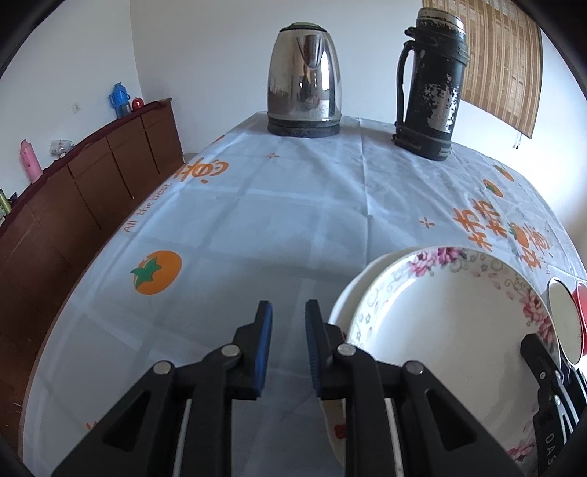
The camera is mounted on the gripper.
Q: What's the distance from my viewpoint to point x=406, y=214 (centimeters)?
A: Roughly 23.5 centimeters.
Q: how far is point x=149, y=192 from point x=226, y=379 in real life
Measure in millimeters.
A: Around 2232 millimeters.
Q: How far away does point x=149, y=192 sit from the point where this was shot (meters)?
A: I'd estimate 1.790 meters.
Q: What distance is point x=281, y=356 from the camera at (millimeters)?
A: 139 millimeters, roughly.
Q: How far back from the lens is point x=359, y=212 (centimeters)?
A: Approximately 23.7 centimeters.
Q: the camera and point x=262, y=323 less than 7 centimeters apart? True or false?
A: false
